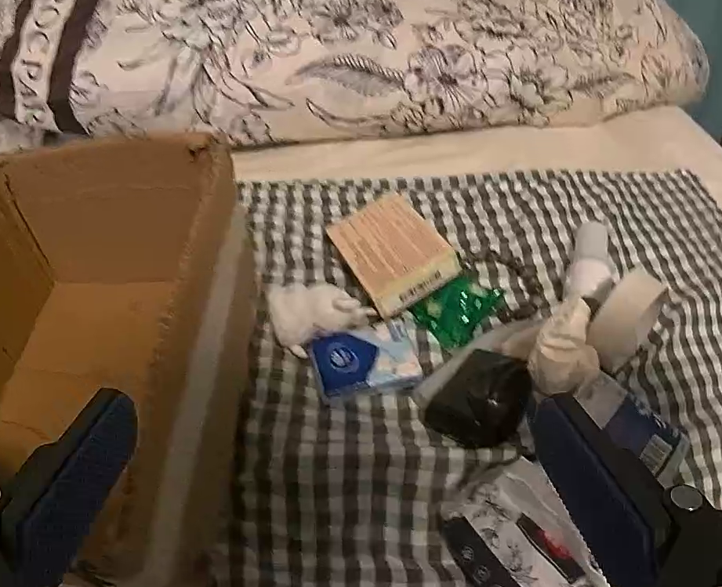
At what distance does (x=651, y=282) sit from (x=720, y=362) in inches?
5.03

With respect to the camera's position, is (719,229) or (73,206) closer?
(73,206)

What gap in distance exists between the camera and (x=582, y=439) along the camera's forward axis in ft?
0.279

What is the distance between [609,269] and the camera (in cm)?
38.5

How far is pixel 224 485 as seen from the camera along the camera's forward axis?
0.278 metres

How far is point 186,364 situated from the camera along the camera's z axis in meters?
0.218

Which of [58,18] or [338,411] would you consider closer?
[338,411]

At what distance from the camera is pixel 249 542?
273 mm

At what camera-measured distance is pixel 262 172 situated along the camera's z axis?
20.85 inches

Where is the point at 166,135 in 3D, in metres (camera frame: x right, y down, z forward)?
(-0.140, -0.112, 0.316)

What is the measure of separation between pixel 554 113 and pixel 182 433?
0.556 meters

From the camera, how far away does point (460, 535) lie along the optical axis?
255mm

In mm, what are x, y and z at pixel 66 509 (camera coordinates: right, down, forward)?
(-51, 40, 68)

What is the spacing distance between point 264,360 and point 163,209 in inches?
5.75

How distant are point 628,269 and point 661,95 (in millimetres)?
341

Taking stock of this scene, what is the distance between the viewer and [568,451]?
8.9cm

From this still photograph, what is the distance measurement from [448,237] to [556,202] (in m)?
0.127

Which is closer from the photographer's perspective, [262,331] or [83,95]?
[262,331]

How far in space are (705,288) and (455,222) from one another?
0.878ft

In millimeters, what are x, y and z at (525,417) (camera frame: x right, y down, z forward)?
(117, 89, 323)

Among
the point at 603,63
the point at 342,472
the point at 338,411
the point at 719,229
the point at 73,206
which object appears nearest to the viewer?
the point at 342,472

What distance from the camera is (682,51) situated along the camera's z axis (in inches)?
21.58

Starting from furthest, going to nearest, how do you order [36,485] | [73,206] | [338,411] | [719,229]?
[719,229], [73,206], [338,411], [36,485]
